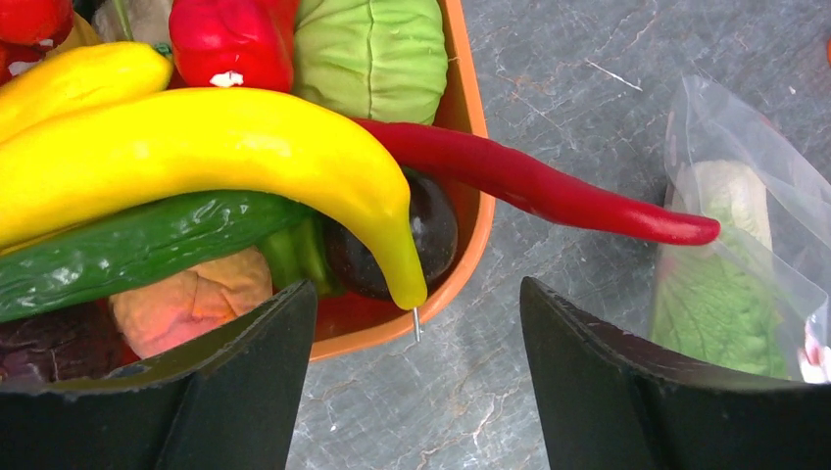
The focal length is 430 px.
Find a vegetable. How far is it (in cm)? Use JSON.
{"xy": [448, 154], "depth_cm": 15.9}
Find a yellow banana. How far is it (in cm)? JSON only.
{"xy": [111, 72], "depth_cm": 13.7}
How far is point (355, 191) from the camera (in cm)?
14.1
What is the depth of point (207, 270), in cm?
16.5
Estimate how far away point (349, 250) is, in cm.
17.6
